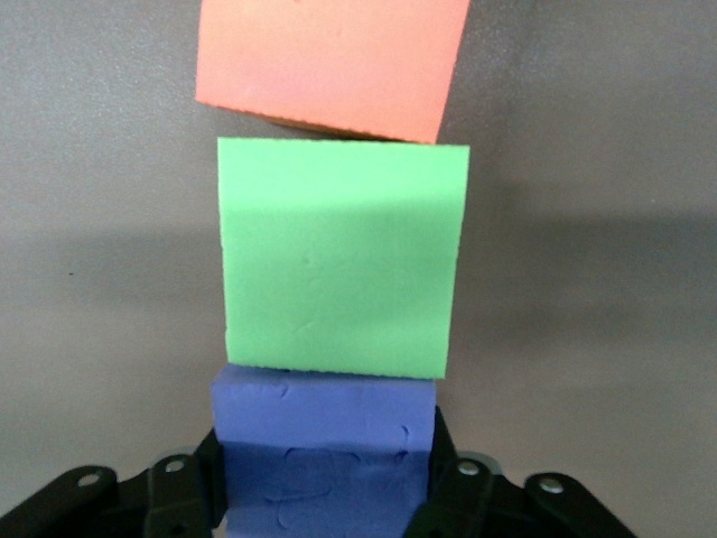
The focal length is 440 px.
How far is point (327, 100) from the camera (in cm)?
10.1
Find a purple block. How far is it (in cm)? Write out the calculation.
Position in the image: (325, 409)
Edge pixels: (223, 451), (431, 451)
Span in the image = 431 - 223 = 208 px
Real span ~ 5.9 cm
Depth = focal length * real span / span in the image = 440 * 5.9 / 208 = 12.5 cm
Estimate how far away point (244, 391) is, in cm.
12.0
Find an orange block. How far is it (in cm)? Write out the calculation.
Position in the image: (331, 62)
Edge pixels: (197, 59), (453, 72)
Span in the image = sqrt((453 - 197)**2 + (72 - 59)**2) = 256 px
Real span ~ 5.8 cm
Depth = focal length * real span / span in the image = 440 * 5.8 / 256 = 10.0 cm
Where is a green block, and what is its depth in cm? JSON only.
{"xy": [342, 258], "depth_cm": 11.2}
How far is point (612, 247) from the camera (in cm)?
16.2
